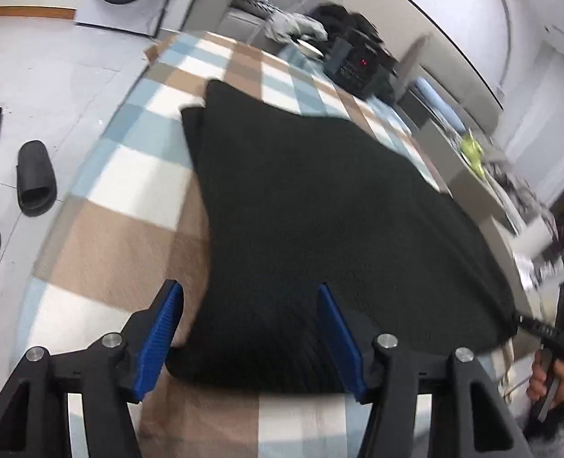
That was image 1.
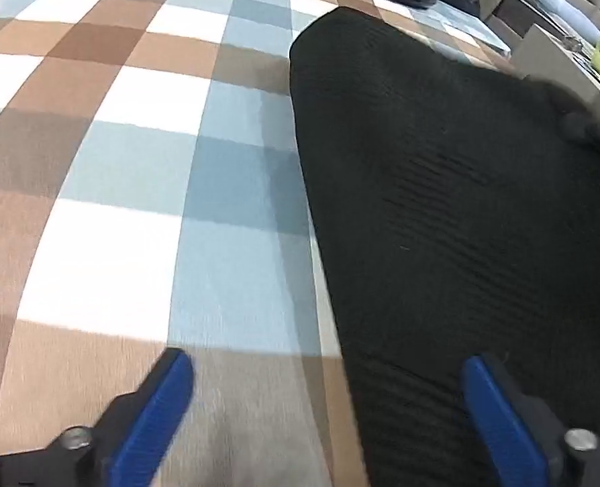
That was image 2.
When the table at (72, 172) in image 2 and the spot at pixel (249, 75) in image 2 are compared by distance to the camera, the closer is the table at (72, 172) in image 2.
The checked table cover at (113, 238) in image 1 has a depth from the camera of 6.6 inches.
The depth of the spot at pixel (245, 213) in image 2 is 8.6 inches.
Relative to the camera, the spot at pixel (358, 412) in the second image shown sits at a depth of 6.3 inches.
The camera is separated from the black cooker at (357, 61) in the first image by 37.3 inches.
